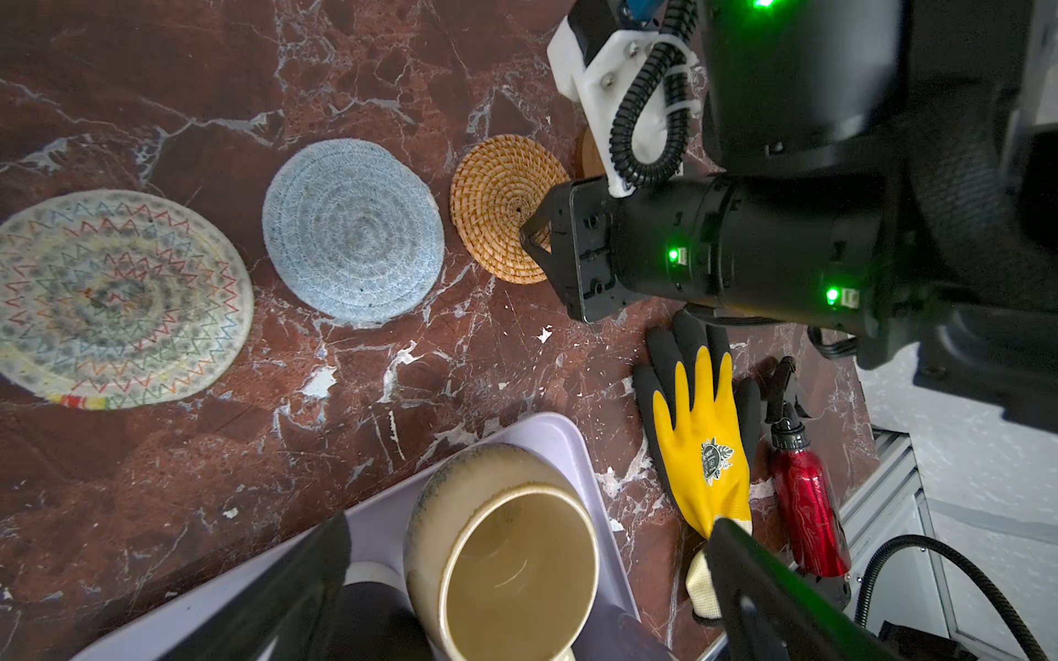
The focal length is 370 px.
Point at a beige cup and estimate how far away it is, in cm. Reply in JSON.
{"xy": [501, 547], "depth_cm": 24.7}
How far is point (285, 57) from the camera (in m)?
0.230
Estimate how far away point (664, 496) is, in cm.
33.2
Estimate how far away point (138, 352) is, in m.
0.190
